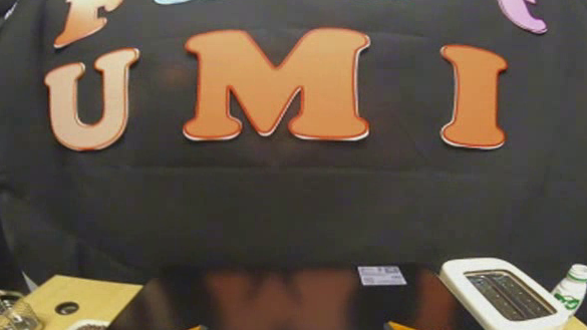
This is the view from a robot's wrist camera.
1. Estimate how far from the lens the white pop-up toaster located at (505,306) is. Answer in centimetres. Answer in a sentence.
The depth of the white pop-up toaster located at (505,306) is 30.5 cm.
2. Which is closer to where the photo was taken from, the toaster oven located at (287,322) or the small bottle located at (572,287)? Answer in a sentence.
Looking at the toaster oven located at (287,322) and the small bottle located at (572,287), the camera sits closer to the toaster oven.
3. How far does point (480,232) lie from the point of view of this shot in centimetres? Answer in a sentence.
As far as I can tell, point (480,232) is 65.1 cm from the camera.
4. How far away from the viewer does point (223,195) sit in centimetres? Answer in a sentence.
The photo places point (223,195) at a depth of 69.0 cm.
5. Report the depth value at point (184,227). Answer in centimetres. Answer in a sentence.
The estimated depth of point (184,227) from the camera is 70.6 cm.
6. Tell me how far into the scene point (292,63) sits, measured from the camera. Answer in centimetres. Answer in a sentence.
The distance between the lens and point (292,63) is 64.3 cm.
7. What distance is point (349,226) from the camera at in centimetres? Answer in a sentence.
Along the camera's viewing axis, point (349,226) is 67.3 cm out.
